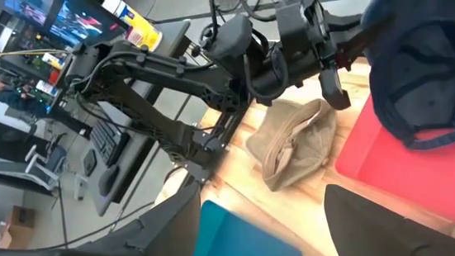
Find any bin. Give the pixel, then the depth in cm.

(424,174), 40.4 centimetres

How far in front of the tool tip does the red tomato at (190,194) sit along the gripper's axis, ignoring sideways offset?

not in view

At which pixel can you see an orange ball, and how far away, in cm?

can't see any orange ball

